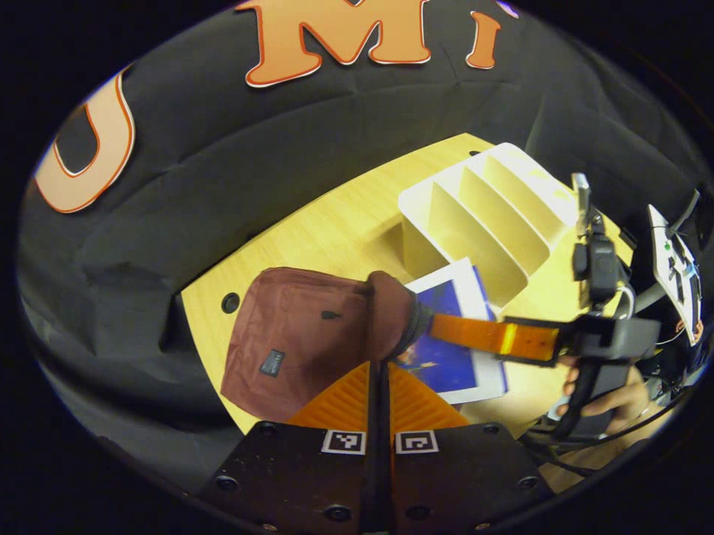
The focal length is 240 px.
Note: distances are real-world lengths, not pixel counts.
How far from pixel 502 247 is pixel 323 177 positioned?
0.416 metres

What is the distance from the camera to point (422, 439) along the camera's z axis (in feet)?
0.191

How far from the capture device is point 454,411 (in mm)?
79

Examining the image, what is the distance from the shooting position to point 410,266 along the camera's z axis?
0.438 meters

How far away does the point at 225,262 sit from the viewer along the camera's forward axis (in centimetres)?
53.1

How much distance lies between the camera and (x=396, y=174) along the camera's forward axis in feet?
2.013

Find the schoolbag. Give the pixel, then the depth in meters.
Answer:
(298, 342), 0.345 meters

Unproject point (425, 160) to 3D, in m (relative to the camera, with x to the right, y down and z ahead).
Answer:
(0.204, -0.370, 0.634)

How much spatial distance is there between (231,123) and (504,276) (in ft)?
1.653

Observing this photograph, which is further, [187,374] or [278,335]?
[187,374]

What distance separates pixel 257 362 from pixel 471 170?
509 mm

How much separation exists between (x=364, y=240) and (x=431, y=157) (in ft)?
1.328

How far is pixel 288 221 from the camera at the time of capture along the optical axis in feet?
1.876

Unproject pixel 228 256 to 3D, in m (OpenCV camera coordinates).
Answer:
(-0.324, -0.032, 0.538)

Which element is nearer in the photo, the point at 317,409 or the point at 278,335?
the point at 317,409

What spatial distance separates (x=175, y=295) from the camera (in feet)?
1.599

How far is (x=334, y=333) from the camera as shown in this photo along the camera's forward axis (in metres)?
0.348
